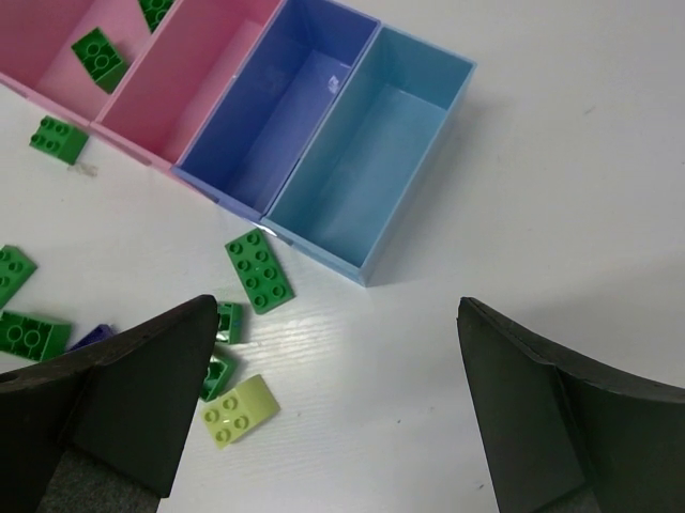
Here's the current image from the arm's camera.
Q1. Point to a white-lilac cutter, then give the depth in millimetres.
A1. Not visible.

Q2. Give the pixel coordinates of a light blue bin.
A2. x=391, y=140

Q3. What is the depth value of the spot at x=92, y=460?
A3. 80 millimetres.

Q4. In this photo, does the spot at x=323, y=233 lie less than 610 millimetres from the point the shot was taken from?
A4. Yep.

